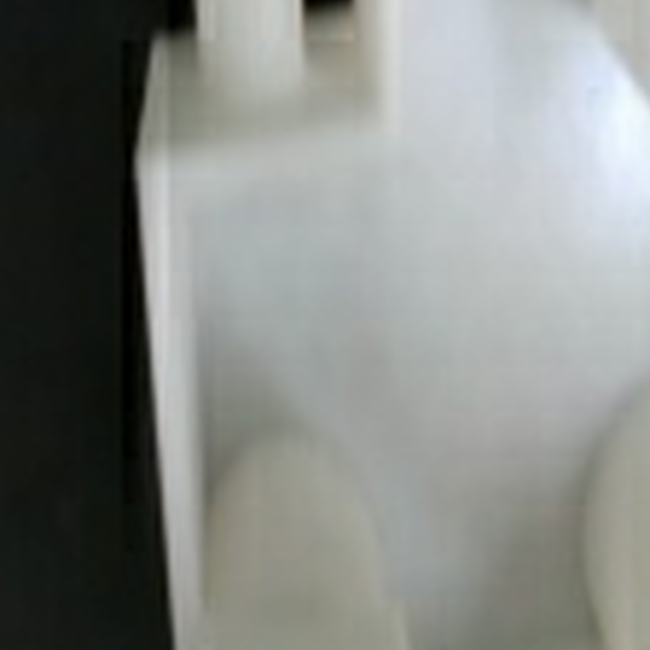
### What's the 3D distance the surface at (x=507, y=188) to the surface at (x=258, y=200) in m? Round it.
0.04 metres.

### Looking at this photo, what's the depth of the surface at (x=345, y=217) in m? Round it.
0.15 metres.

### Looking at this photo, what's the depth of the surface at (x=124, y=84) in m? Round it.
0.14 metres.

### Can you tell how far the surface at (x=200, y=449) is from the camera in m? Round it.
0.14 metres.

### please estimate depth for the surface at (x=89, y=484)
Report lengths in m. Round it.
0.15 metres.

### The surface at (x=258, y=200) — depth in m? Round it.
0.14 metres.

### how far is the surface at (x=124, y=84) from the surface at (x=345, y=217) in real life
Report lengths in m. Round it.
0.04 metres.

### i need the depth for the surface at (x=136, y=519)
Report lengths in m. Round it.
0.16 metres.

